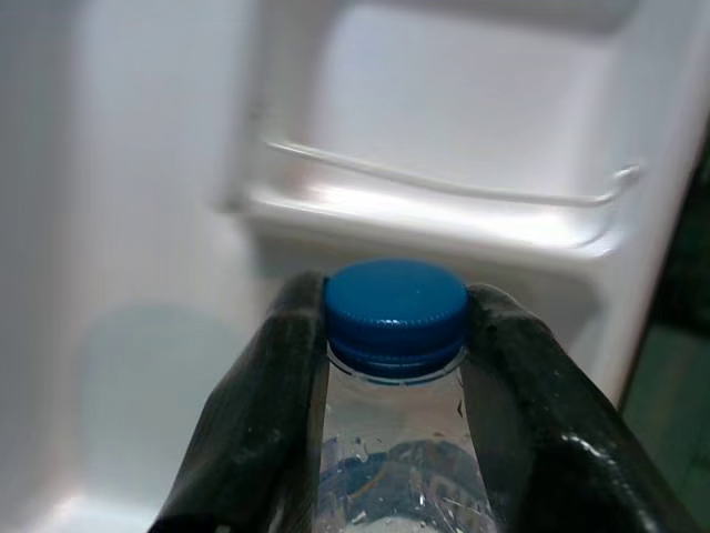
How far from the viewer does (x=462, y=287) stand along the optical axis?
0.087 meters

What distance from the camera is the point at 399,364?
0.079m

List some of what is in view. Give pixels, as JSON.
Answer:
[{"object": "clear water bottle", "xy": [396, 455]}]

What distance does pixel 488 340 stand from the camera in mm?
74

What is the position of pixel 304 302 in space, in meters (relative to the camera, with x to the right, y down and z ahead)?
(-0.009, 0.007, 0.080)

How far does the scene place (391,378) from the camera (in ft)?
0.266

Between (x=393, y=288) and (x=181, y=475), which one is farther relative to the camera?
(x=393, y=288)

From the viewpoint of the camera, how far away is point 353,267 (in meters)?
0.097

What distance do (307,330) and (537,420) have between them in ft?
0.117

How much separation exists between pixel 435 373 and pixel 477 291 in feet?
0.057

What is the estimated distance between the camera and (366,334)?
78 millimetres

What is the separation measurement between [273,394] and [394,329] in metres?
0.025

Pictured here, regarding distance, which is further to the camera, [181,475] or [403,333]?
[403,333]

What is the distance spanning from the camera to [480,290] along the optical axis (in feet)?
0.282

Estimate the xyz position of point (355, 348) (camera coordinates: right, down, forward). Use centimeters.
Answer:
(0.0, 1.6, 8.0)

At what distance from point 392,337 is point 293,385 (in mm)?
22

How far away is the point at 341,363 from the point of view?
0.083 m
